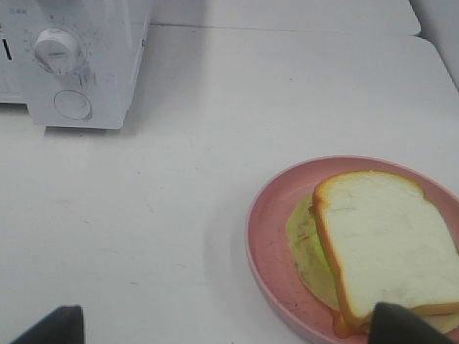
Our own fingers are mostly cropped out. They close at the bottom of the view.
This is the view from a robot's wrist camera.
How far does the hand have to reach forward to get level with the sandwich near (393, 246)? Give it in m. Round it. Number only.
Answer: 0.24
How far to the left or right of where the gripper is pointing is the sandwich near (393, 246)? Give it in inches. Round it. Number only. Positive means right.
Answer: +5
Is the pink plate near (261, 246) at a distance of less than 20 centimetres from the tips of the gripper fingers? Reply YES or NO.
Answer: NO.
